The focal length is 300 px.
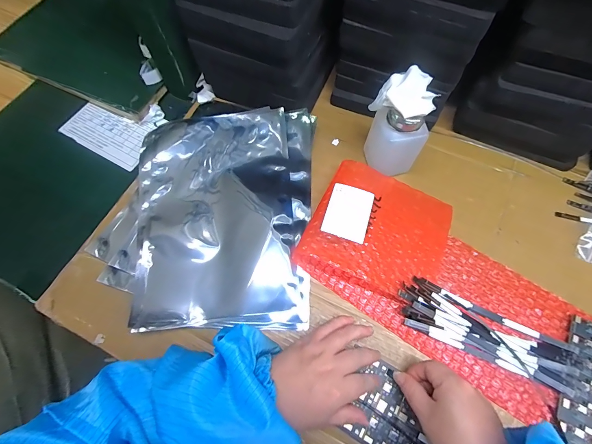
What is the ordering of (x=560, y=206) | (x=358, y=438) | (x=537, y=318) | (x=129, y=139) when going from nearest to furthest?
(x=358, y=438) → (x=537, y=318) → (x=560, y=206) → (x=129, y=139)

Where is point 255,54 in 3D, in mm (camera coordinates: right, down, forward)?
(-51, -211, 372)

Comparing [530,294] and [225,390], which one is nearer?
[225,390]

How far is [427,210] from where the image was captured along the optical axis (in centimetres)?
37.7

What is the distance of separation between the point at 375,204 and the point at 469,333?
175mm

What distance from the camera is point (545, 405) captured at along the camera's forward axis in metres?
0.300

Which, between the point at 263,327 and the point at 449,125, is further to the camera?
the point at 449,125

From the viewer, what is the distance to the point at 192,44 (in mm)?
392

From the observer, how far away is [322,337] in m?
0.305

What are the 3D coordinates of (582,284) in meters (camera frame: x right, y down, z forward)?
(0.337, 0.073, 0.348)

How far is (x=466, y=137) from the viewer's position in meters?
0.424

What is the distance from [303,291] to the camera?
1.146 feet

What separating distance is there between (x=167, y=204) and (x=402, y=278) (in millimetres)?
307

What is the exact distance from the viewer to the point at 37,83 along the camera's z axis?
50.4 centimetres

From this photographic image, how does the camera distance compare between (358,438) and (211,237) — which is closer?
(358,438)

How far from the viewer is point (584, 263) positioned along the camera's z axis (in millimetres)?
354

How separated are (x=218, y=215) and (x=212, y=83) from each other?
0.207 m

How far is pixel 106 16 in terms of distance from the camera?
0.593 m

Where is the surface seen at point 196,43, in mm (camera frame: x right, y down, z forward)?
(-131, -235, 390)

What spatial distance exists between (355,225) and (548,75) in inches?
9.95

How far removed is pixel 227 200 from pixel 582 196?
0.466m

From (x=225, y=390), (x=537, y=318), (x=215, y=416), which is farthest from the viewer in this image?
(x=537, y=318)

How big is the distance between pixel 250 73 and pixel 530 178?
404mm
